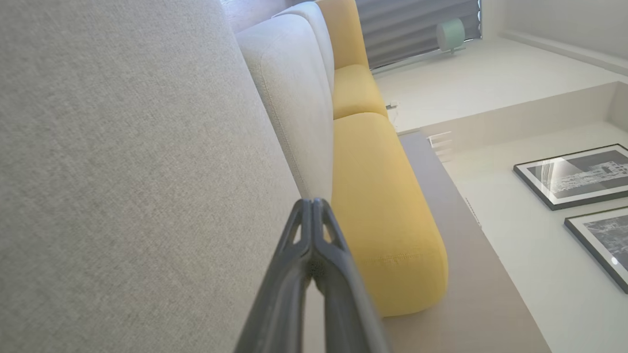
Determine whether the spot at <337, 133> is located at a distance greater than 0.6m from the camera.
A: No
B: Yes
B
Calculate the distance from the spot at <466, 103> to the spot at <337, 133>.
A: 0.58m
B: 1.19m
B
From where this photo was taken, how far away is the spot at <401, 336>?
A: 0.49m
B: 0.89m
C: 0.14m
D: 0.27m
B
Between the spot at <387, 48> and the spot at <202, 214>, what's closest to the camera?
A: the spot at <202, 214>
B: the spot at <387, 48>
A
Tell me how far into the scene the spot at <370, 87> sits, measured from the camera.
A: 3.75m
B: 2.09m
B
